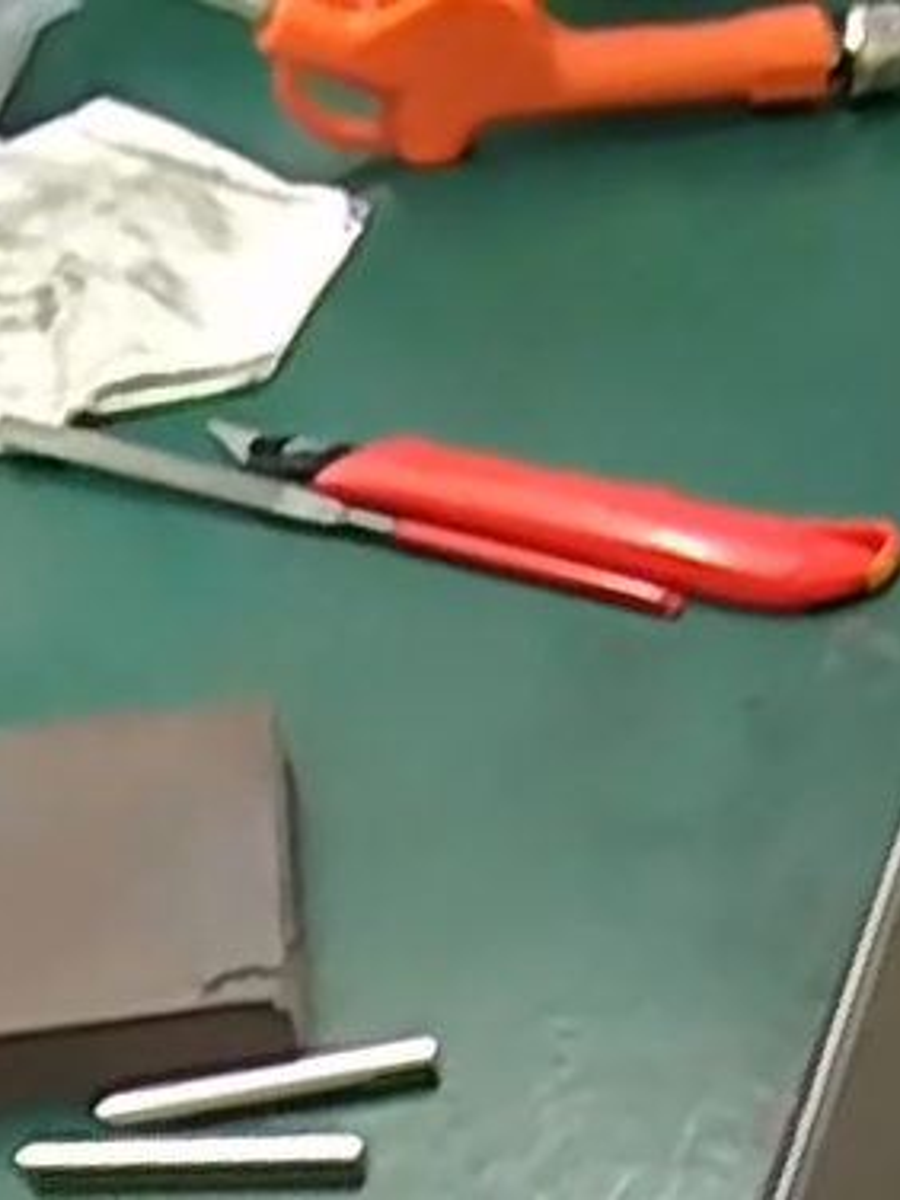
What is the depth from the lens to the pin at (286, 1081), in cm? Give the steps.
Edges: (92, 1115), (440, 1049)
Actual size across the view: about 6.1 cm
Size in pixels = sqrt((440 - 92)^2 + (1115 - 1049)^2) = 354 px
Focal length: about 2290 px
Distance = focal length * actual size / size in pixels = 2290 * 6.1 / 354 = 39.5 cm
